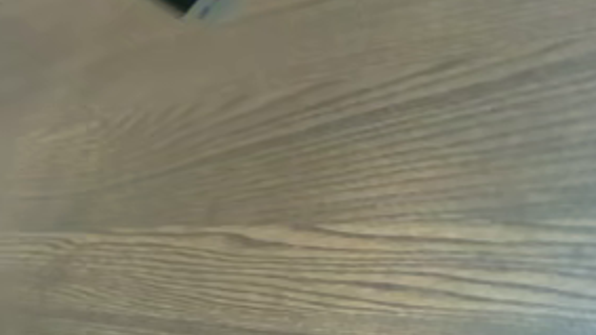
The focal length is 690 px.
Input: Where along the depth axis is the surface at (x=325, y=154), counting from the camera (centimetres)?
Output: 47.3 centimetres.
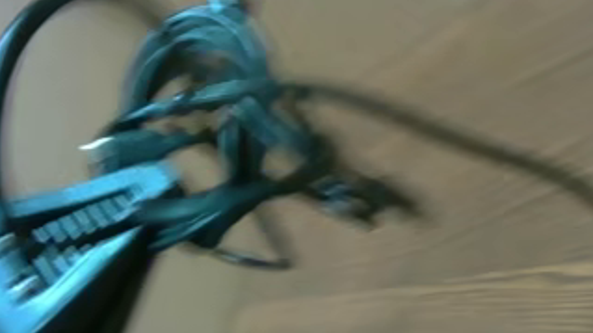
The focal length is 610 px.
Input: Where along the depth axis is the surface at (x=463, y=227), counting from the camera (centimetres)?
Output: 57.9 centimetres.
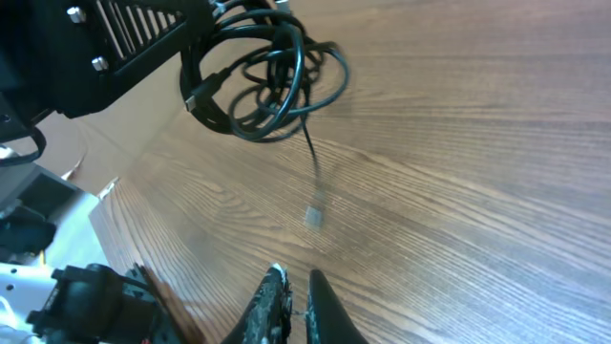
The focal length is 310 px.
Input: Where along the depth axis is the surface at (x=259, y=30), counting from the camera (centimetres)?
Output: 20.5 centimetres.
